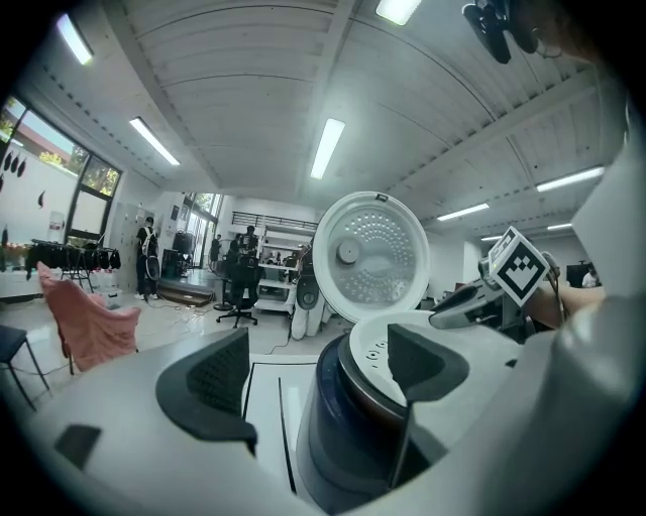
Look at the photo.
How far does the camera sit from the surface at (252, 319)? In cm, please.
231.2 centimetres
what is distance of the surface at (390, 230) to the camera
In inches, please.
12.0 inches
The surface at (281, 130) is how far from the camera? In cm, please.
168.1 centimetres
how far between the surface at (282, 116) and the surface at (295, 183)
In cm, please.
166.8 centimetres
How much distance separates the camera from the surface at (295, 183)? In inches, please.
122.2 inches
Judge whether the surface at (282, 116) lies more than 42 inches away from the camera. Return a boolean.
true
